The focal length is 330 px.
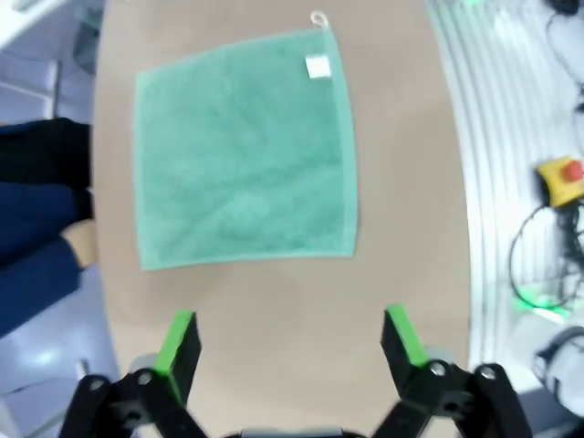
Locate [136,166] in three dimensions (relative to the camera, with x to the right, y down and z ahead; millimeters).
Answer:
(-254, -96, 499)

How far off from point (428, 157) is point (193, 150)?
339 mm

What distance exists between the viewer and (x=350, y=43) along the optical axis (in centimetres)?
43.0

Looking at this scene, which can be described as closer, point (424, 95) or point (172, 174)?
point (424, 95)

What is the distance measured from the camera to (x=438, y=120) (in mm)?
412

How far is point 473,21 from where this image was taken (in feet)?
1.68

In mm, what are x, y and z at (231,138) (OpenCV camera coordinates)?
(-87, -126, 465)

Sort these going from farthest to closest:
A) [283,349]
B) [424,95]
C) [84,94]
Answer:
[84,94] > [283,349] > [424,95]

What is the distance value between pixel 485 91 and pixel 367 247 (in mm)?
400

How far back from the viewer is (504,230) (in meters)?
0.53

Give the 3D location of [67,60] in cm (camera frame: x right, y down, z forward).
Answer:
(-142.7, -104.7, 157.8)

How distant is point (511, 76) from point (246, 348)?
0.70m

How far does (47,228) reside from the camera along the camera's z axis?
542 mm

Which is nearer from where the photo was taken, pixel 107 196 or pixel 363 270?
pixel 363 270

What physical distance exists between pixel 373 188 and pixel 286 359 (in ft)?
0.92

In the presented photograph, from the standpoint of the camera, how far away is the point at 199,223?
18.86 inches

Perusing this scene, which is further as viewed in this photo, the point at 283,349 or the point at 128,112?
the point at 128,112

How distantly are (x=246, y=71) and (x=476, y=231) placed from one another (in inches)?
18.81

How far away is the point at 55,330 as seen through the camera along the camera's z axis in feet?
5.55

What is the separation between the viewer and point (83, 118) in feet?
5.10

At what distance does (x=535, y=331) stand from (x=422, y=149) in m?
0.39

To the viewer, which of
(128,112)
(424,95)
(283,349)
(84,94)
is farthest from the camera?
(84,94)

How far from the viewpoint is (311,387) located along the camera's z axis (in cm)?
46.3
